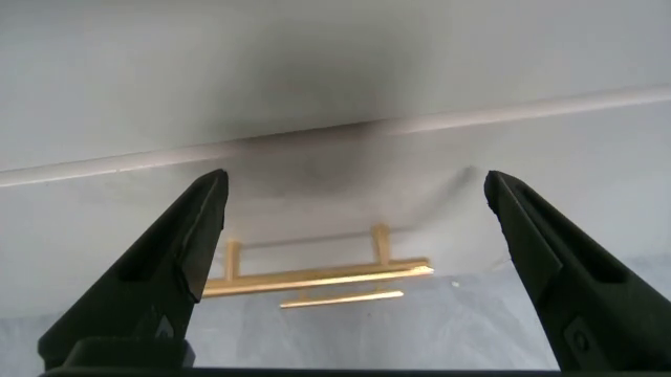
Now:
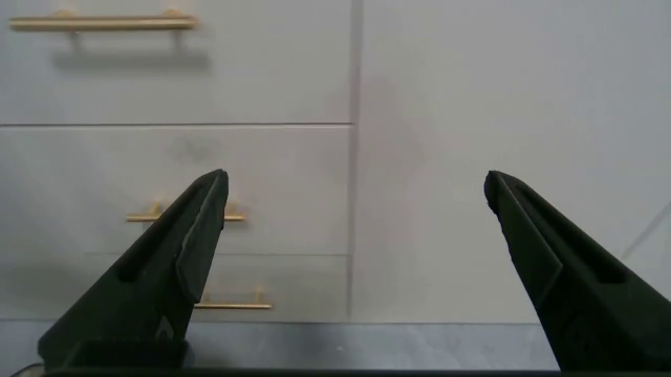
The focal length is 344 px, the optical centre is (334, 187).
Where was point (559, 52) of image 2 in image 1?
out of view
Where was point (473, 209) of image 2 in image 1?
out of view
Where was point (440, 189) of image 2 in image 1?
out of view
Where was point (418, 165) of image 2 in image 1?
out of view
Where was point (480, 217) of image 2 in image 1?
out of view
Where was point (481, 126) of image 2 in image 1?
out of view
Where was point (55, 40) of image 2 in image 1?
out of view
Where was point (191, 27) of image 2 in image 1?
out of view
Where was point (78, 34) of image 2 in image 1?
out of view
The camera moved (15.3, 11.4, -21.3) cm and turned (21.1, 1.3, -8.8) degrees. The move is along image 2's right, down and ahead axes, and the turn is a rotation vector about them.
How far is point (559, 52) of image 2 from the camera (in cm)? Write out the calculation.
Same point in image 1: out of view, so can't triangulate
Depth ≈ 34.8 cm
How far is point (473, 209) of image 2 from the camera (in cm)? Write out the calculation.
Same point in image 1: out of view, so can't triangulate
Depth ≈ 48.9 cm
